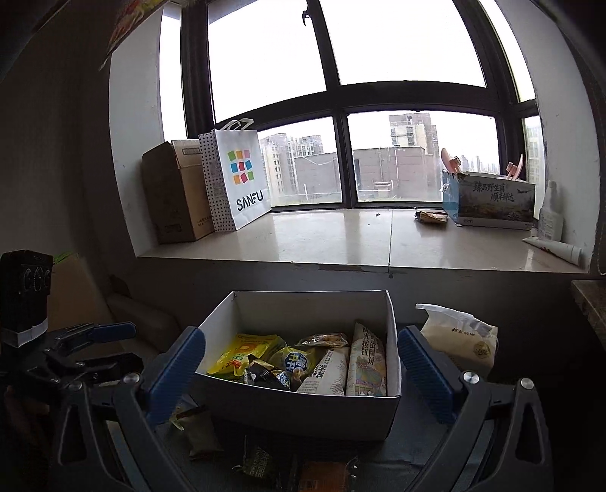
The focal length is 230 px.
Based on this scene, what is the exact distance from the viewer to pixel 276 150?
100.0 cm

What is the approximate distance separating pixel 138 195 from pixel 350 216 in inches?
33.69

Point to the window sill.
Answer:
[341,242]

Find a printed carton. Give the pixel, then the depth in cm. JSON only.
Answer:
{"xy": [492, 204], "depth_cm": 50.6}

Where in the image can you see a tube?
[557,247]

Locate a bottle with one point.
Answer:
(551, 215)

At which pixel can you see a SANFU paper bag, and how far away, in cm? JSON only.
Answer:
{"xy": [242, 181], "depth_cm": 89.7}

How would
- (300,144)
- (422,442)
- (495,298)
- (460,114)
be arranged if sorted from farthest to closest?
(300,144), (460,114), (495,298), (422,442)

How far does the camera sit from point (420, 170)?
806 mm

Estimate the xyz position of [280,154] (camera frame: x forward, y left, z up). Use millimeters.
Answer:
(1004, 84, 500)

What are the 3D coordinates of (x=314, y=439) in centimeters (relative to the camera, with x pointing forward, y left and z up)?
(25.1, -2.3, -24.5)

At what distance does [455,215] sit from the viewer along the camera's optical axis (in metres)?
0.599

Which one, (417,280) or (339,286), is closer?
(417,280)

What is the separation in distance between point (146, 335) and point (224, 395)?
83.9 cm

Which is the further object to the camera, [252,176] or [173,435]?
[252,176]

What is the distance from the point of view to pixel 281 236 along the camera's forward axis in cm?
69.4

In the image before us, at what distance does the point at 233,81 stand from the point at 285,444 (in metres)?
1.401

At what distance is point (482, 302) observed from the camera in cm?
35.7

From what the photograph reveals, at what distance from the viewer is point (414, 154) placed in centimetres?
78.6

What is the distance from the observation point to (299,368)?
316mm

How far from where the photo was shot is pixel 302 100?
0.828m

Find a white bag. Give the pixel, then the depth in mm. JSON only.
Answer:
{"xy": [460, 341], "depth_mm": 265}

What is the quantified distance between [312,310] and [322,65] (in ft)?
3.174
